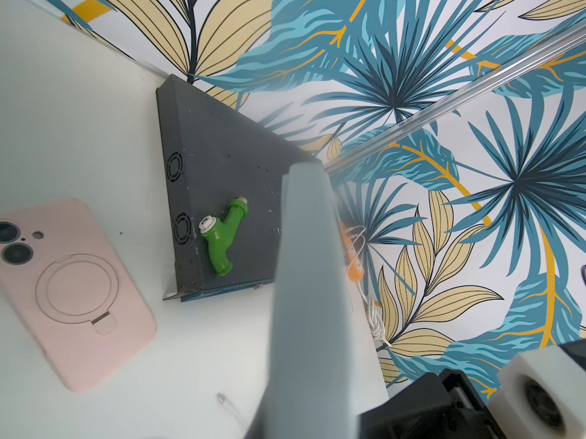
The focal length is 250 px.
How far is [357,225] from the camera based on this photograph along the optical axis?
81.4 cm

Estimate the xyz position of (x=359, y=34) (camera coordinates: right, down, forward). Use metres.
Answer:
(0.121, -0.311, 0.434)

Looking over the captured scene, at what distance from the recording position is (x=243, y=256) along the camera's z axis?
344 millimetres

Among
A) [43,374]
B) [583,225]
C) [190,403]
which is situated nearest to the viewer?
[43,374]

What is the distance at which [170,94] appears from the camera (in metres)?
0.346

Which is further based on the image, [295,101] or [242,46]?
[295,101]

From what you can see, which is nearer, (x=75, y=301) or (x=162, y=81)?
(x=75, y=301)

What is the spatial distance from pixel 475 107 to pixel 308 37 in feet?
1.713

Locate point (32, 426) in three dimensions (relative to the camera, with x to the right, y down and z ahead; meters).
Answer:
(-0.188, 0.140, 0.186)

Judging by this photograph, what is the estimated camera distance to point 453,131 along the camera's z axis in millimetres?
672

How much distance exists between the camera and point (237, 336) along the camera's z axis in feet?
1.135

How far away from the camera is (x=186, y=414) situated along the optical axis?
0.871ft

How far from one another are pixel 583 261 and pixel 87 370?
0.848 metres

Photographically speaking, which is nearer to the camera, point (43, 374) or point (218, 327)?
point (43, 374)

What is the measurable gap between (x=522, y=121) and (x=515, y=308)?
1.408ft

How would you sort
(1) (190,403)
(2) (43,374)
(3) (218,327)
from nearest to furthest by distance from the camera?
(2) (43,374)
(1) (190,403)
(3) (218,327)

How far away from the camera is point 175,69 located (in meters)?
0.410

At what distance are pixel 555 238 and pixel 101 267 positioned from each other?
830 mm

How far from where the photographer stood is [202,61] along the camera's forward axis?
40.9 centimetres

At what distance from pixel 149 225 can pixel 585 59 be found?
93.3cm

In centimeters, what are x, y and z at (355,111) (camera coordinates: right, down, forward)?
(16.5, -26.5, 63.6)

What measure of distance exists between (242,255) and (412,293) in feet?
1.867

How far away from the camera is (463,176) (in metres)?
0.649
